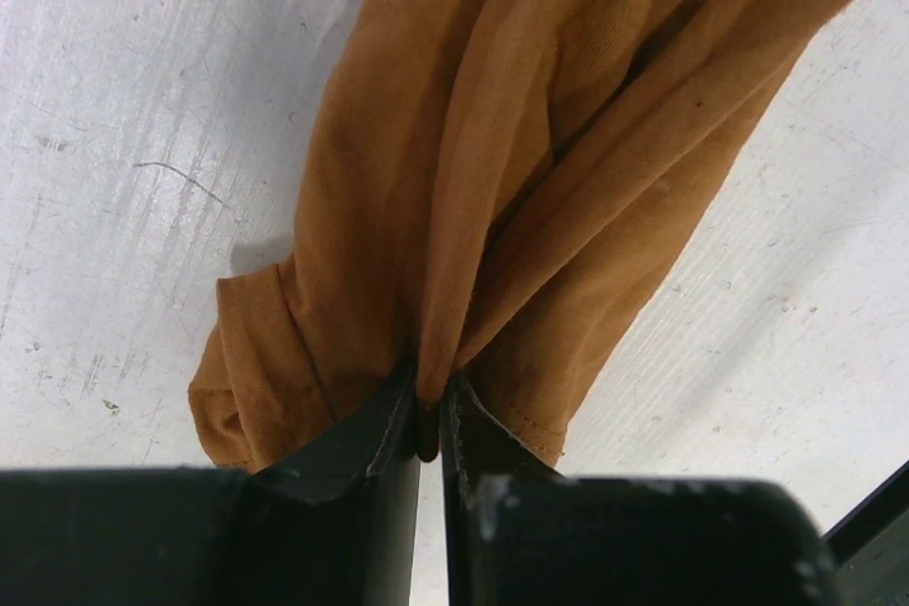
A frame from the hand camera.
In the photo, the fabric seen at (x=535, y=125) is found to the right of the gripper.
As far as I can tell, the fabric is 11.0 centimeters from the camera.
